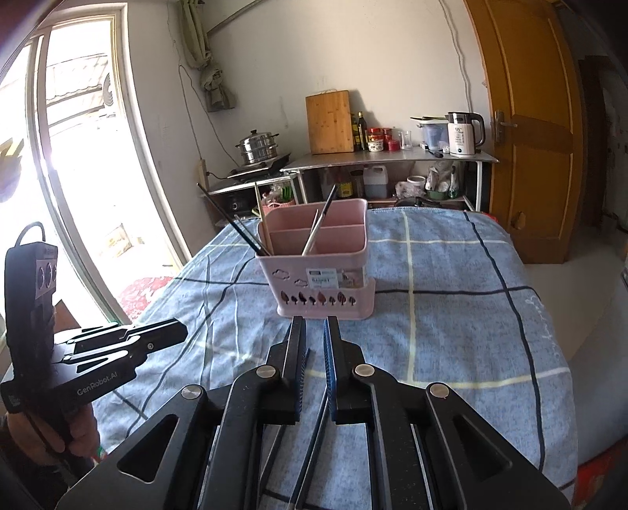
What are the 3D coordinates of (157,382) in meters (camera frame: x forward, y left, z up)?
(0.281, 0.237, -0.183)

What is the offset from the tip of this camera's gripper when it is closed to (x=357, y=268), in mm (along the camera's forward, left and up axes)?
(156, -53, 31)

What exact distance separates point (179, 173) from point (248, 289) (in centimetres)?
132.7

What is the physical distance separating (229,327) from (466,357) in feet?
1.127

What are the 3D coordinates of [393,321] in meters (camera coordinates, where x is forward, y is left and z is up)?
(0.307, -0.109, -0.079)

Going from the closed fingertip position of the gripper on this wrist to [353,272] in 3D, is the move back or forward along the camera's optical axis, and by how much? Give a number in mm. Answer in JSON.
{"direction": "forward", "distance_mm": 160}

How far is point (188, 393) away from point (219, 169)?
1.885 meters

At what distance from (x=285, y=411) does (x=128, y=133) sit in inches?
66.32

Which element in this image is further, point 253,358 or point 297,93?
point 297,93

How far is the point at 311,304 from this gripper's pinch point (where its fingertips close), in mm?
215

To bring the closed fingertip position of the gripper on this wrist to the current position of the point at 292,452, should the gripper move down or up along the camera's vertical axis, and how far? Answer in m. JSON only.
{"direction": "down", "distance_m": 0.155}

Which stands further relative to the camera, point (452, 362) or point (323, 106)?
point (323, 106)

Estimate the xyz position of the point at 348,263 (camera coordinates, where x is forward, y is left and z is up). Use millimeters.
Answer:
(283, -43, 0)

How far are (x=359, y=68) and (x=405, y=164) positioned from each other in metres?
0.739

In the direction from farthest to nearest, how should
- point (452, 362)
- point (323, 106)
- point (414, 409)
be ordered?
1. point (323, 106)
2. point (452, 362)
3. point (414, 409)

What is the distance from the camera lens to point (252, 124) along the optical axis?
160.4 cm

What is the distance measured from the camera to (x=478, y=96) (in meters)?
1.004

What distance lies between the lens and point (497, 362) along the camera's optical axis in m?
0.205

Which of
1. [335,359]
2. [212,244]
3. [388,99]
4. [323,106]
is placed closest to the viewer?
[335,359]

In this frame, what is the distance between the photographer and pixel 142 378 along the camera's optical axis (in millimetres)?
288

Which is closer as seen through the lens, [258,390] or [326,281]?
[258,390]

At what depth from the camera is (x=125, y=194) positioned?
2334 millimetres

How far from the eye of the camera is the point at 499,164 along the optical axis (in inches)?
37.65

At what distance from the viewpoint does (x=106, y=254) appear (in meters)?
2.869

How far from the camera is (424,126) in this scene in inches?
44.42

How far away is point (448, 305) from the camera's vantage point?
0.303 metres

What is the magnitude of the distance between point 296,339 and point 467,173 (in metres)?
1.636
